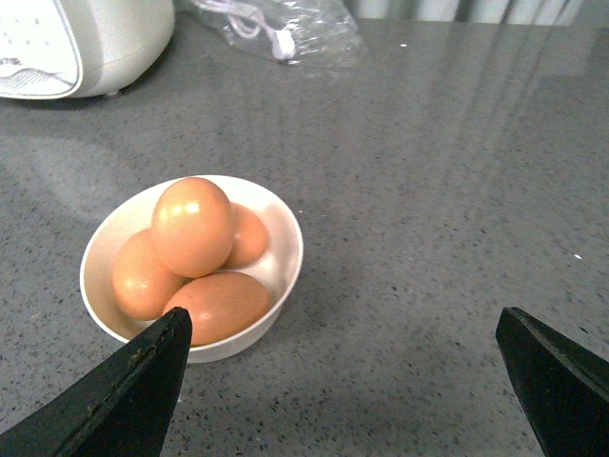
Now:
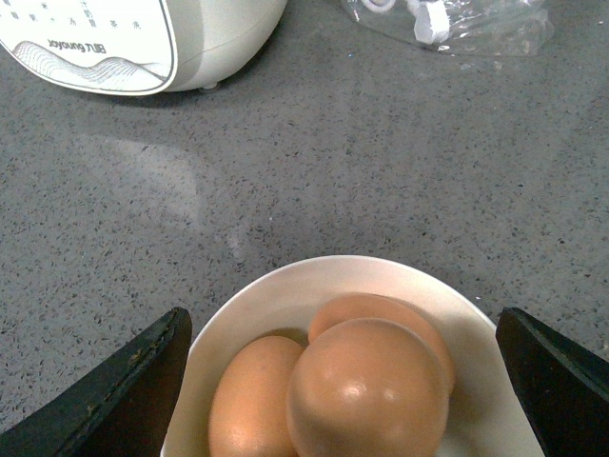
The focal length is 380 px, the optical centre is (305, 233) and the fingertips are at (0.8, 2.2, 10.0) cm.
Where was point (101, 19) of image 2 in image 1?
[16, 39]
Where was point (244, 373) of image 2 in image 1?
[131, 251]
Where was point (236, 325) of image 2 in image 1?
[125, 226]
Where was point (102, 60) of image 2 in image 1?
[18, 71]
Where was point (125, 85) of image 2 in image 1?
[38, 90]
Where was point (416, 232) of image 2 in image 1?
[263, 178]
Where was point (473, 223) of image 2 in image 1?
[301, 170]
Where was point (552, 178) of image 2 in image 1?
[356, 141]
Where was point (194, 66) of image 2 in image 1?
[97, 75]
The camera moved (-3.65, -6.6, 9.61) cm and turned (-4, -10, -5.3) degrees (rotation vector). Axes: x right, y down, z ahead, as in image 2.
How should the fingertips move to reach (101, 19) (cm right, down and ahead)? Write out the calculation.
In image 1: (16, 39)
Lens distortion: small
Without the rotation = (16, 39) rotated by (4, 10, 5.3) degrees = (119, 5)
Parallax in x = 119 - 101 = 18 px
Pixels from centre = 119 - 305 = -186 px
Depth = (focal length * move right - pixels from centre * move ahead) / parallax = (380 * (-3.65) - (-186) * 9.61) / 18 = (-1387 - (-1787.46)) / 18 = 400.46 / 18 = 22.2 cm
Right of the camera: about -12.1 cm
Down from the camera: about -12.7 cm
Offset = (right, down, depth) - fingertips = (-12.1, -12.7, 22.2) - (0.8, 2.2, 10.0) = (-12.9, -14.9, 12.2) cm
Would closing now pinch that exact spot? no
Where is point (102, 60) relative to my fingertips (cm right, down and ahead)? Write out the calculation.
In image 1: (18, 71)
Lens distortion: small
Without the rotation = (18, 71) rotated by (4, 10, 5.3) degrees = (119, 36)
Parallax in y = 36 - 60 = -24 px
Pixels from centre = 36 - 233 = -197 px
Depth = (focal length * move down - pixels from centre * move ahead) / parallax = (380 * (-6.6) - (-197) * 9.61) / (-24) = (-2508 - (-1893.17)) / (-24) = -614.83 / (-24) = 25.6 cm
Right of the camera: about -13.9 cm
Down from the camera: about -11.8 cm
Offset = (right, down, depth) - fingertips = (-13.9, -11.8, 25.6) - (0.8, 2.2, 10.0) = (-14.7, -14.0, 15.6) cm
Would closing now pinch that exact spot? no
